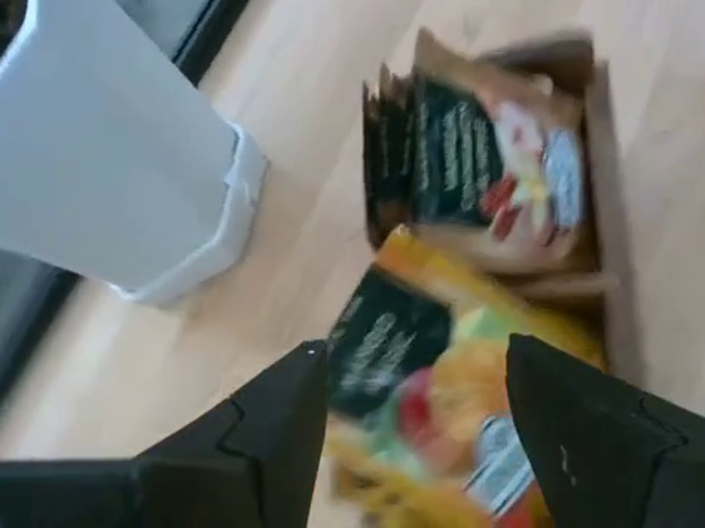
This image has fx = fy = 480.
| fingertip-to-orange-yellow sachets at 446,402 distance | 3 centimeters. |
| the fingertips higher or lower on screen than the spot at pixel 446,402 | Higher. |
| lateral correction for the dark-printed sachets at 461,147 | Right: 2 centimeters. |
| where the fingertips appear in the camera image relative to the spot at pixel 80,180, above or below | Below. |
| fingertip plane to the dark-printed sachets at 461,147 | 5 centimeters. |
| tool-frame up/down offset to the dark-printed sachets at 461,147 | Up: 4 centimeters. |
